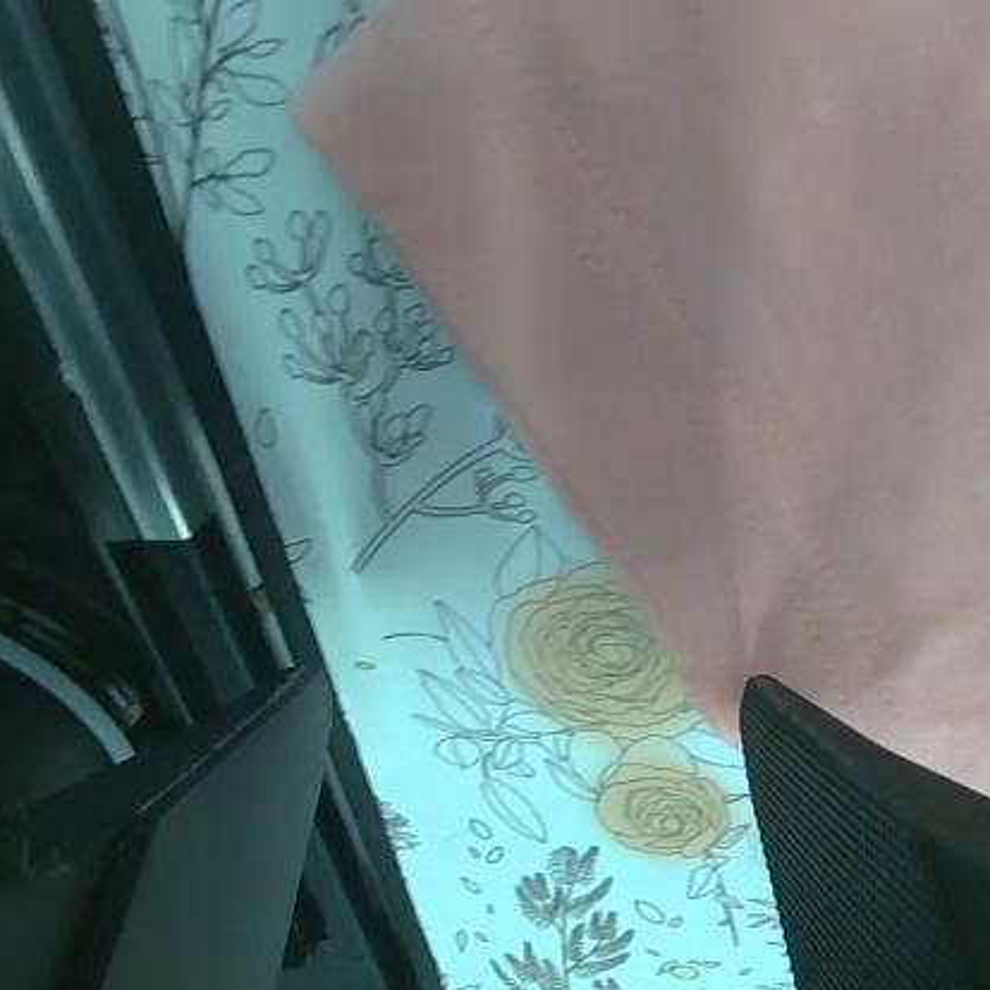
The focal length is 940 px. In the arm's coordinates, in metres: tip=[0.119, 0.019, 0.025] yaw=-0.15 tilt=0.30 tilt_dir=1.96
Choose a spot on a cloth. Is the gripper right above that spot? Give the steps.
Cloth: pixel (890, 316)
Spot straight below the gripper: (541, 632)
Offset right in the image: about 0.046 m
Offset up in the image: about 0.059 m
Image right, in the arm's axes = (cos(yaw), sin(yaw)) = (cos(-0.15), sin(-0.15)) = (0.989, -0.149)
Image up, in the arm's axes = (-sin(yaw), cos(yaw)) = (0.149, 0.989)
Move = offset right * image right + offset up * image up = 0.046 * (0.989, -0.149) + 0.059 * (0.149, 0.989) = (0.054, 0.051) m
Goal = tip + move = (0.119, 0.019) + (0.054, 0.051) = (0.173, 0.070) m
Length of the move = sqrt(0.054^2 + 0.051^2) = 0.074 m
Lined up (within 0.02 m)? 0.074 >= 0.02, so no
